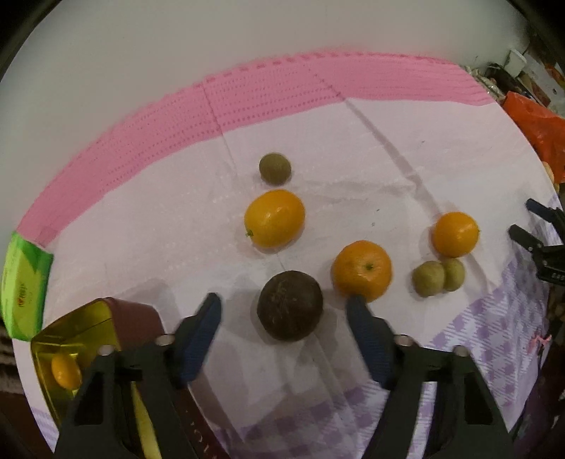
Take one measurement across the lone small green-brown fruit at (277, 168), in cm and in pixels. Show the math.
Actual size ≈ 2.4 cm
Edge pixels: (259, 172), (291, 166)
Size in pixels = √((291 − 259)² + (172 − 166)²) = 33 px
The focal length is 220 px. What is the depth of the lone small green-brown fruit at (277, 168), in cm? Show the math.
Depth = focal length × actual size ÷ size in pixels = 220 × 2.4 ÷ 33 = 16.0 cm
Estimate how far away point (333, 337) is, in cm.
12.8
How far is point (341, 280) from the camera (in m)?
0.122
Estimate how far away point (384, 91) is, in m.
0.221
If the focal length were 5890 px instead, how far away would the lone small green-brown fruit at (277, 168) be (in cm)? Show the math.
Depth = focal length × actual size ÷ size in pixels = 5890 × 2.4 ÷ 33 = 428.4 cm
